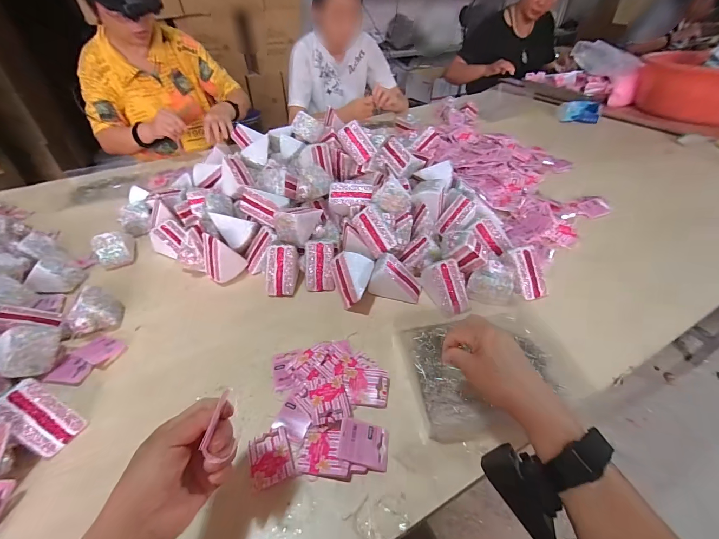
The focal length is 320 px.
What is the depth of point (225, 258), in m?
0.591
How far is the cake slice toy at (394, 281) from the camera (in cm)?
57.5
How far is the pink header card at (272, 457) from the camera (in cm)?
38.0
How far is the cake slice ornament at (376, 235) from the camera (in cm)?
62.4
